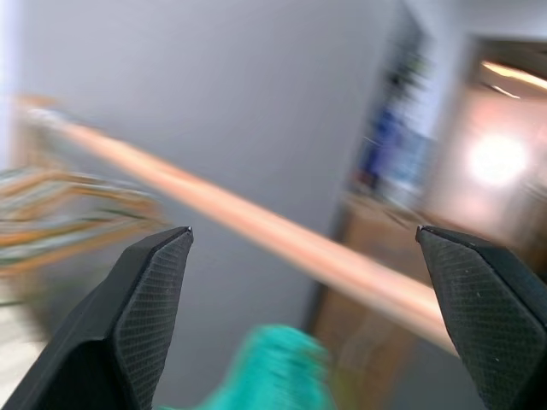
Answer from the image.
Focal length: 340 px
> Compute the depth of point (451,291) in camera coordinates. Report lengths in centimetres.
About 8.5 cm
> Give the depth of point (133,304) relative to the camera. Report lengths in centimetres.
About 6.5 cm
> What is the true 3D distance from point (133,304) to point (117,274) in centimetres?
About 1.0 cm
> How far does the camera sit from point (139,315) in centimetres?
About 6.7 cm
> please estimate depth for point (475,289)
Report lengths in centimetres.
About 7.6 cm
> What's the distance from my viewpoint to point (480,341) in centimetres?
About 7.3 cm
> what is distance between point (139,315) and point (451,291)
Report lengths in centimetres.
About 7.4 cm
